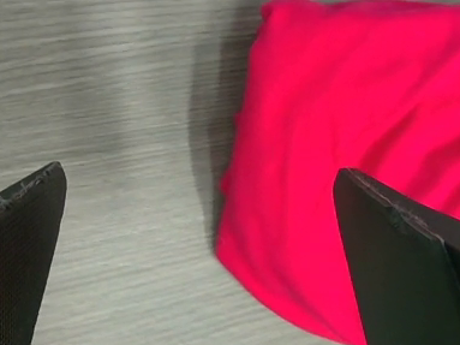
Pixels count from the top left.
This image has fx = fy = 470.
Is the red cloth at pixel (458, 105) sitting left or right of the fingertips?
Right
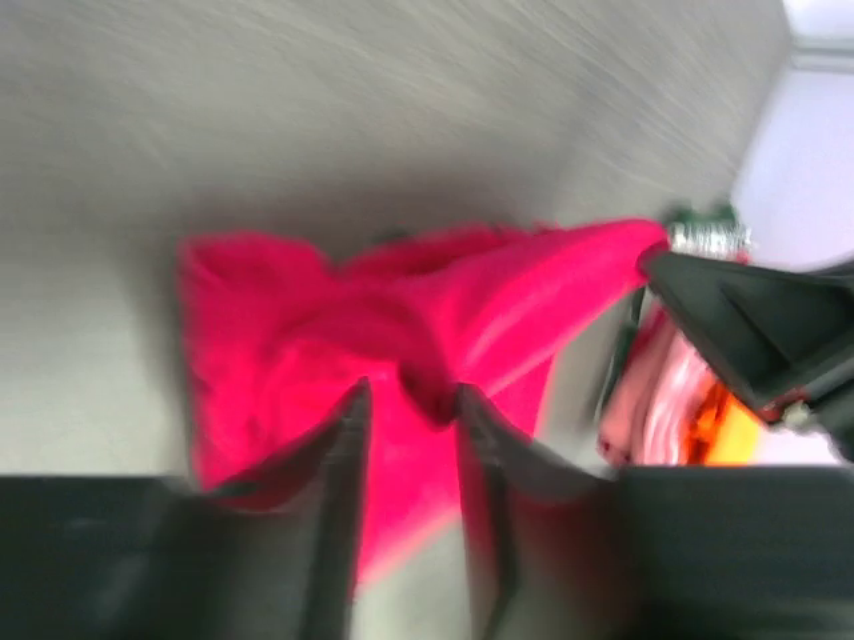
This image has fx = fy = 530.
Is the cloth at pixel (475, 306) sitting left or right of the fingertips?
Right
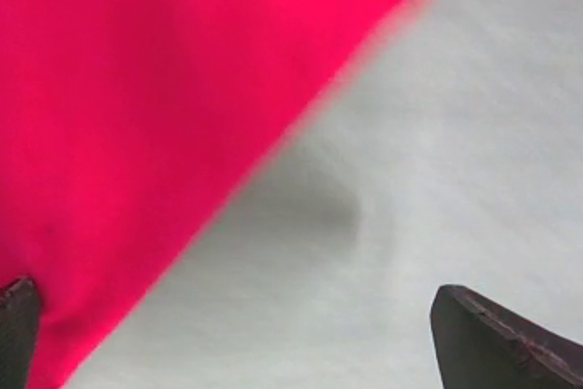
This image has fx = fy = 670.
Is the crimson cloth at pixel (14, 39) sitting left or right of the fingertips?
Left
